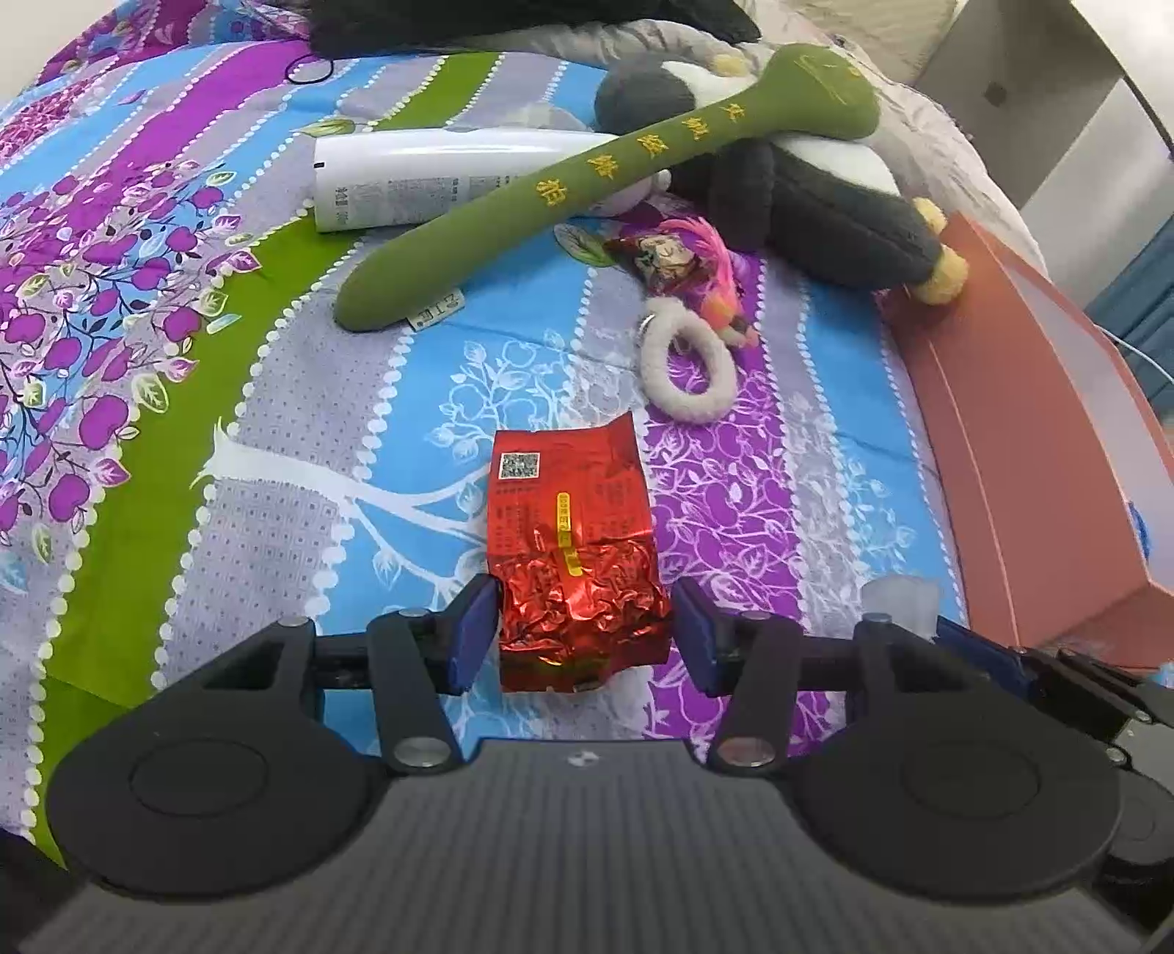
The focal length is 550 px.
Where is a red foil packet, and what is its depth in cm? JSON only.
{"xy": [572, 555], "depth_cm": 16.1}
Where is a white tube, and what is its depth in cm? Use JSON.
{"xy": [397, 177], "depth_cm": 26.3}
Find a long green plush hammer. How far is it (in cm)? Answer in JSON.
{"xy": [808, 91], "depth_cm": 31.6}
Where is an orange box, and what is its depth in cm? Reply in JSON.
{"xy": [1045, 435], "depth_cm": 23.7}
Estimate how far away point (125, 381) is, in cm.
17.0
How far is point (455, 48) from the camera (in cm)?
44.0
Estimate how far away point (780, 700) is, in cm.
6.9
